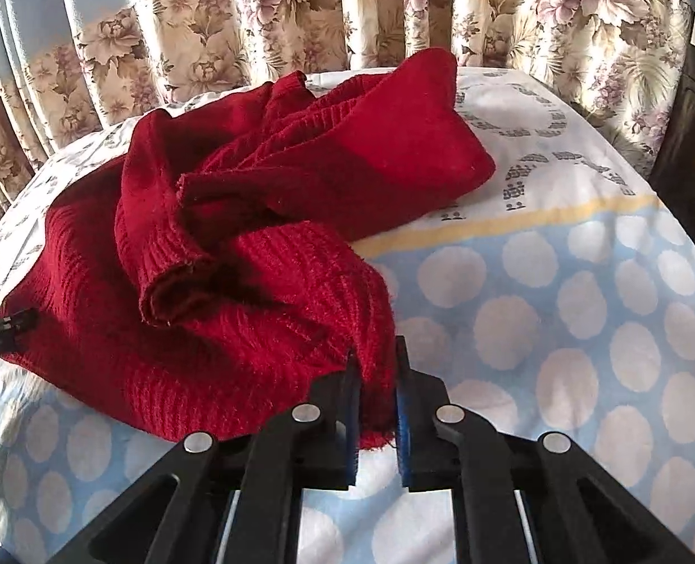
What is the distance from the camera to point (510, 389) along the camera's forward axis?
0.545ft

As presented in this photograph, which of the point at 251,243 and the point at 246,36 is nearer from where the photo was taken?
the point at 251,243

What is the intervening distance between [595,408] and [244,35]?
2.572 feet

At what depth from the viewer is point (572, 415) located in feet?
0.490

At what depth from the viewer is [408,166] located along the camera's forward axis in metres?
0.252

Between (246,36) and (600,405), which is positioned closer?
(600,405)

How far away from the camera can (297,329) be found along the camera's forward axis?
5.72 inches

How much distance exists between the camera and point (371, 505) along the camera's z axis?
0.140m

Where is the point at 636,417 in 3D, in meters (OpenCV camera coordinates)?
(0.164, 0.083, 0.137)

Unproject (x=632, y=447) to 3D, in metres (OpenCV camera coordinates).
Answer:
(0.156, 0.097, 0.127)

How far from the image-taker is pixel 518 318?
0.630 feet

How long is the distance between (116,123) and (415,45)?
0.742 m

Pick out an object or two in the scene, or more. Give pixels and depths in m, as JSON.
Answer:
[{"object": "sweater", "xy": [237, 251], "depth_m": 0.175}, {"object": "cloth", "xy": [568, 324], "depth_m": 0.183}]

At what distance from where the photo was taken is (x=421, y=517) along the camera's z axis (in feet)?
0.438

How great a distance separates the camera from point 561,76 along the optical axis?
1.507 feet

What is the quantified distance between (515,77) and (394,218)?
1.376 feet

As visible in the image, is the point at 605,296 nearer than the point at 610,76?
Yes

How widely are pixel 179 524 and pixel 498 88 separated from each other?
54.1cm
